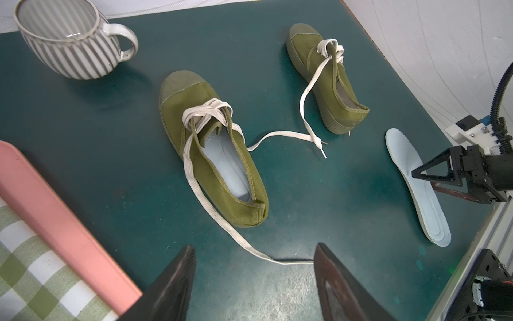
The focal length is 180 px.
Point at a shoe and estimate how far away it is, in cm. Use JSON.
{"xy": [314, 54], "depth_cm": 36.3}
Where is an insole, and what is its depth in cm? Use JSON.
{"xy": [220, 151], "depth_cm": 28.8}
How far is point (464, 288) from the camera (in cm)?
34.7
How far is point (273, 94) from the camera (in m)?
0.377
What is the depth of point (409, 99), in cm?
50.5
